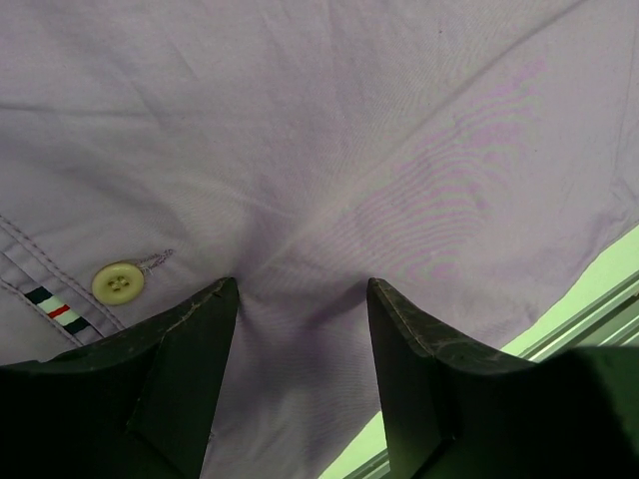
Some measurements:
* **camera proximity pixel x=79, y=246 vs pixel x=234, y=414:** pixel x=79, y=246
* **pixel x=421, y=129 distance from pixel x=456, y=207 (millimetres):** 37
* **estimated depth of pixel x=232, y=196 (millimetres):** 135
* **pixel x=37, y=90 distance from lens (millimetres):** 105
* **viewer distance to pixel x=587, y=148 (millimetres):** 186
* **pixel x=234, y=414–pixel x=79, y=246 distance (millimetres):** 95
* **measured distance pixel x=37, y=90 to pixel x=232, y=196 (millimetres):** 61
